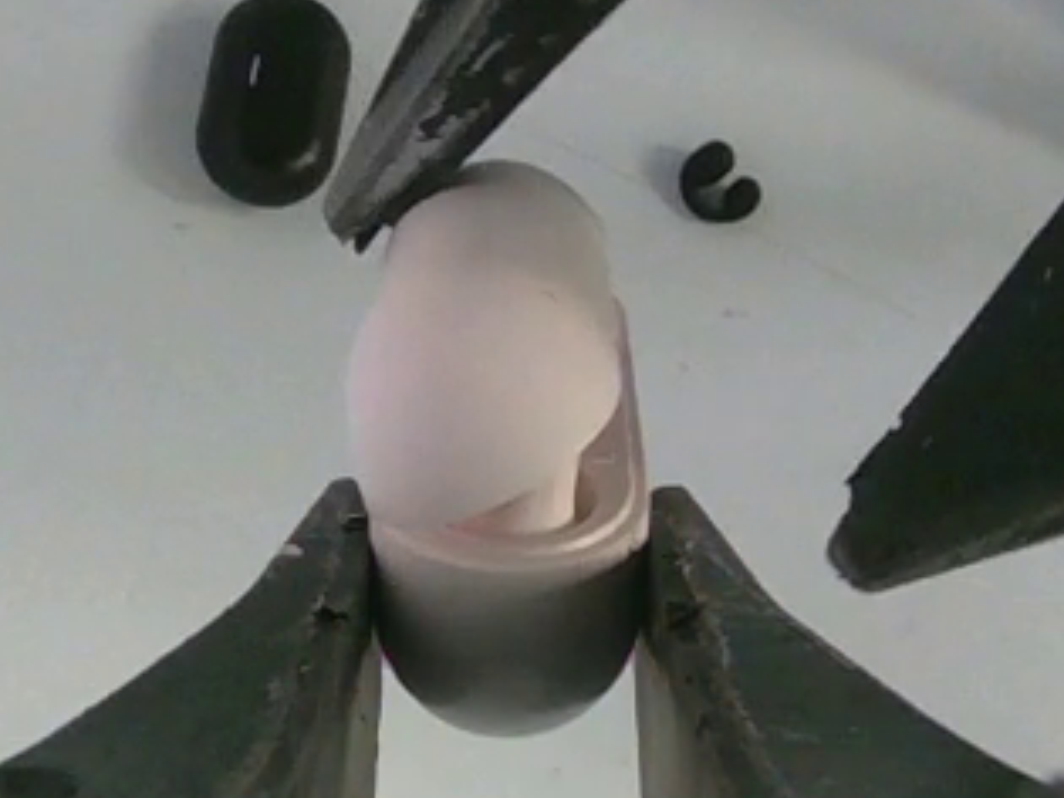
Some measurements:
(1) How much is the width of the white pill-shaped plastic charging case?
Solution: 25 millimetres.
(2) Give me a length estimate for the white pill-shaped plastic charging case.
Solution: 51 millimetres.
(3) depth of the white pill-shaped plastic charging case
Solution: 124 millimetres.
